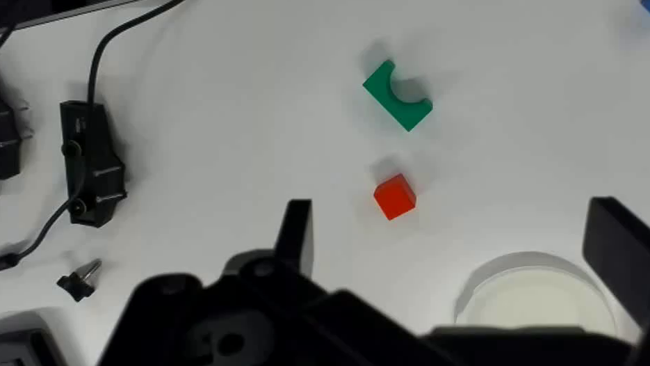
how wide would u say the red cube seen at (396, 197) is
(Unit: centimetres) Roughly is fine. 4 cm
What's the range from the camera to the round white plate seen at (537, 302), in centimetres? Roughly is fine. 50 cm
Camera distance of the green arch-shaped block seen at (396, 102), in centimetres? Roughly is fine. 46 cm
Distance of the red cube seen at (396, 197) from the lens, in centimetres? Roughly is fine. 47 cm
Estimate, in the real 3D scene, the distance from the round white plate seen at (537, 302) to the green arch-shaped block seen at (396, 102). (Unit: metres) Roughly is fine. 0.24 m
